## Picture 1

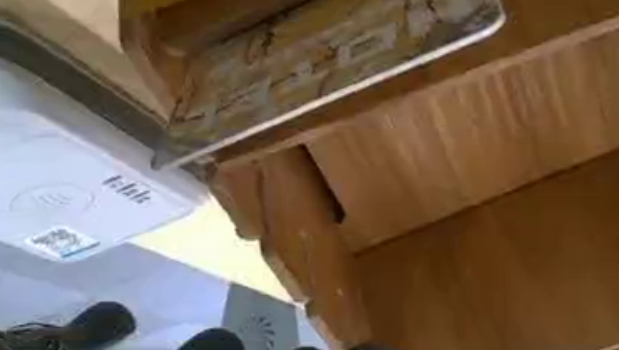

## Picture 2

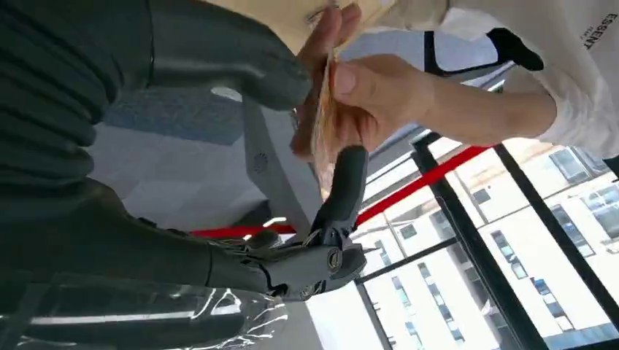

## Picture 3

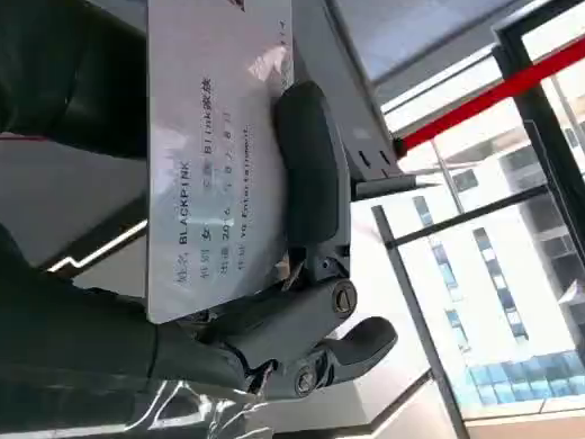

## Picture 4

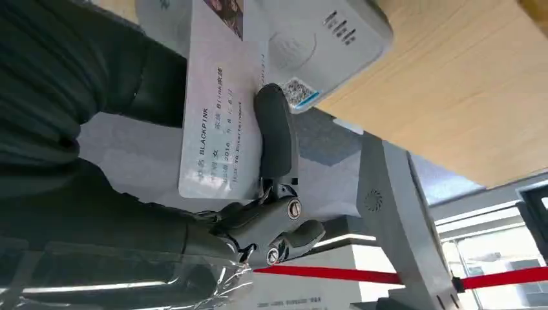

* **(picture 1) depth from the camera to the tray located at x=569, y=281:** 20.6 cm
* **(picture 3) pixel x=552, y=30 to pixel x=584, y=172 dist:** 99.9 cm
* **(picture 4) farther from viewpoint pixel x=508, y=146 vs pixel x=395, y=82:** pixel x=508, y=146
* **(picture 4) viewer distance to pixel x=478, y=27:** 18.3 cm
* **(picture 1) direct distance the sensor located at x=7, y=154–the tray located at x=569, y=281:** 17.6 cm
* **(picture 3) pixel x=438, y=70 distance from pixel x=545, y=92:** 74.4 cm
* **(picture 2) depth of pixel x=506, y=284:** 279.2 cm
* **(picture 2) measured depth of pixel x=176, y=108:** 163.8 cm
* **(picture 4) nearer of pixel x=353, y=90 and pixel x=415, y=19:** pixel x=415, y=19
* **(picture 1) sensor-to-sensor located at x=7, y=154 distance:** 23.2 cm
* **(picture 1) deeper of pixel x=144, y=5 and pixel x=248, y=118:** pixel x=144, y=5
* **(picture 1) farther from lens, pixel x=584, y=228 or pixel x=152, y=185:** pixel x=152, y=185
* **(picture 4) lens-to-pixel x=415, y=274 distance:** 101.4 cm
